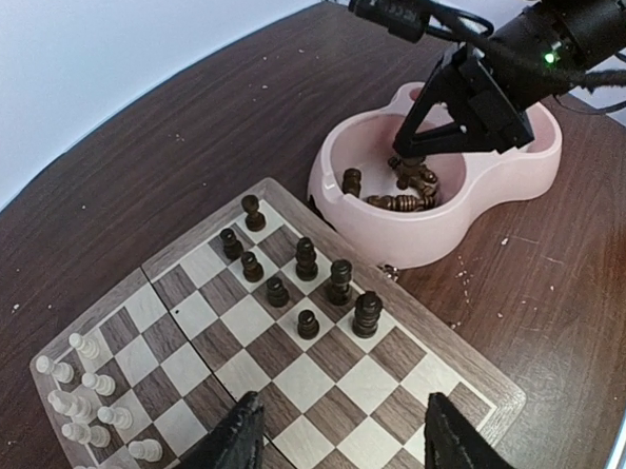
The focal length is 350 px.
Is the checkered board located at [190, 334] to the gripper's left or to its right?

left

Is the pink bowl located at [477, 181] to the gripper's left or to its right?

right

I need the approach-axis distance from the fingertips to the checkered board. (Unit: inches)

4.6 inches

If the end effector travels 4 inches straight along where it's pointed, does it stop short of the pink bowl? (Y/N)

Y

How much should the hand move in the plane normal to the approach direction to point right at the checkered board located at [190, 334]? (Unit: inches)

4.4 inches to the left; 3.2 inches down

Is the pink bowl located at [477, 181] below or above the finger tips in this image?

above

